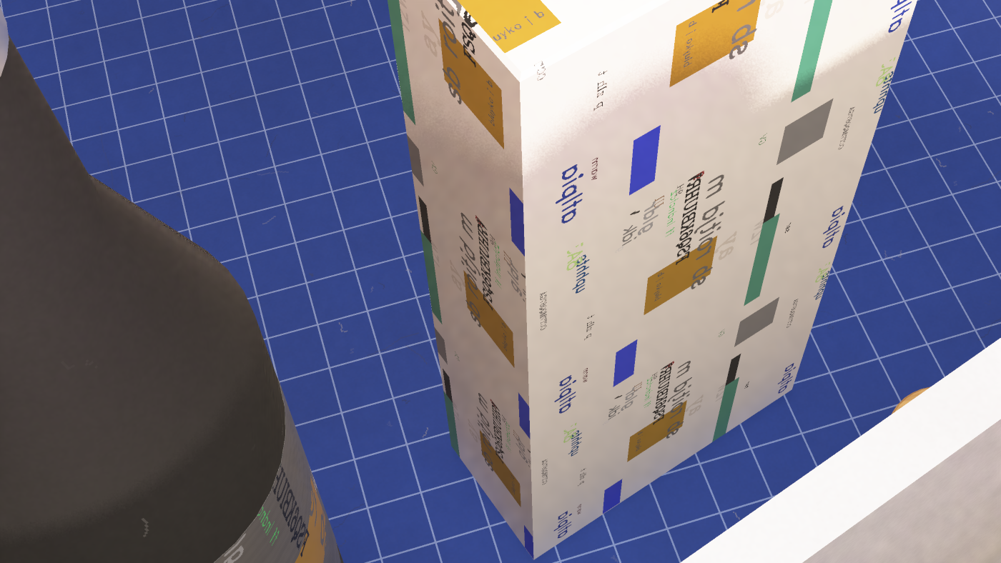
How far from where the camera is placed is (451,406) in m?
0.34

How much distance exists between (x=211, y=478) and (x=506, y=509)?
0.468ft

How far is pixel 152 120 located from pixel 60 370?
0.818 feet

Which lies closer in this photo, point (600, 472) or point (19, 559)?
point (19, 559)

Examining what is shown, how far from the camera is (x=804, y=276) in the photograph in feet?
1.02

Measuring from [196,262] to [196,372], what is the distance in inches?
0.74

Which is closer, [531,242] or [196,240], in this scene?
[531,242]

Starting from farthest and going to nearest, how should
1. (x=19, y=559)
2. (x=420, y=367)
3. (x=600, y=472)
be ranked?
(x=420, y=367) → (x=600, y=472) → (x=19, y=559)

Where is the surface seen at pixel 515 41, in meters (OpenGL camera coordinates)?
(0.002, 0.033, -0.193)

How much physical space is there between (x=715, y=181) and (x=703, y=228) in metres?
0.01

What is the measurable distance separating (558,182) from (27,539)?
9.4 centimetres

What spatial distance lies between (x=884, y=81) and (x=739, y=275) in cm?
5.1

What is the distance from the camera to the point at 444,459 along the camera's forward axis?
1.189 feet

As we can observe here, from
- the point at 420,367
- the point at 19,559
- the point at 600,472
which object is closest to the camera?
the point at 19,559

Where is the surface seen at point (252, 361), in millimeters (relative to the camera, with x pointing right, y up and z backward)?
(-39, -12, -219)

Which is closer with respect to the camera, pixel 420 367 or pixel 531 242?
pixel 531 242

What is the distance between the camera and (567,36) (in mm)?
193

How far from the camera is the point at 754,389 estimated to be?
1.149ft

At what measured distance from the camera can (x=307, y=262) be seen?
1.296 feet

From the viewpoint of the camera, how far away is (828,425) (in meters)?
0.36

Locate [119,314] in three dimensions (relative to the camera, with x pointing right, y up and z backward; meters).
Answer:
(-0.051, -0.004, -0.190)

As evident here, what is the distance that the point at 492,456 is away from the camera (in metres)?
0.33

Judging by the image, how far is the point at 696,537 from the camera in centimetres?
34.9
